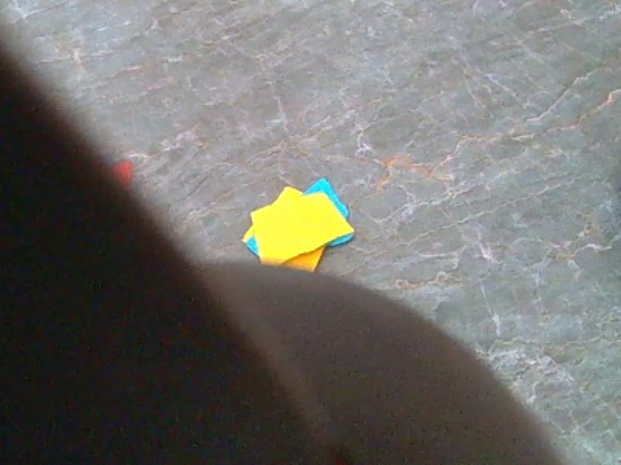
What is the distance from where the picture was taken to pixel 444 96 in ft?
1.345

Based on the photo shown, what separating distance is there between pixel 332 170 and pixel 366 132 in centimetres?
3.7

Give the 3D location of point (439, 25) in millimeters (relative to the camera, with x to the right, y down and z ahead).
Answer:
(93, -151, 443)

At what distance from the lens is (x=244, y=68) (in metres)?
0.438

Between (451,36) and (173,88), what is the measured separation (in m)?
0.204

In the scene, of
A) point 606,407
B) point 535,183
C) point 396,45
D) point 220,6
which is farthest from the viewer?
point 220,6

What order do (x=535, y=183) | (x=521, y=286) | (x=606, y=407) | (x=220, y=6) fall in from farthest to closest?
(x=220, y=6), (x=535, y=183), (x=521, y=286), (x=606, y=407)

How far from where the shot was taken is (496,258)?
1.149ft

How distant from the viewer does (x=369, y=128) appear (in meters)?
0.402

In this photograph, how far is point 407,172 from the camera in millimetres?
383

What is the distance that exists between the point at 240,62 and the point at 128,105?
8.8 centimetres

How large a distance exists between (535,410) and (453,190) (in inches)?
5.19

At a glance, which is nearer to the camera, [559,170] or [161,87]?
[559,170]

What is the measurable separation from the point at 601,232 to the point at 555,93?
0.339 feet

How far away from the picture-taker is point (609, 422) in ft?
0.999

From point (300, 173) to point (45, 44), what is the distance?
0.256 m

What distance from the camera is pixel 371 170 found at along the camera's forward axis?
0.386 m

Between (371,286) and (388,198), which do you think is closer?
(371,286)

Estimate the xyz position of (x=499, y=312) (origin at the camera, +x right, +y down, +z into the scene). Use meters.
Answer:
(0.100, 0.043, 0.335)

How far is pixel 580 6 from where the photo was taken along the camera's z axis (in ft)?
1.445

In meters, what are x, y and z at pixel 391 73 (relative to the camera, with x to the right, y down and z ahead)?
(0.056, -0.111, 0.424)

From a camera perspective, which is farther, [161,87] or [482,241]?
[161,87]

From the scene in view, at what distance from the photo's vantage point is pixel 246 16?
46.6 centimetres
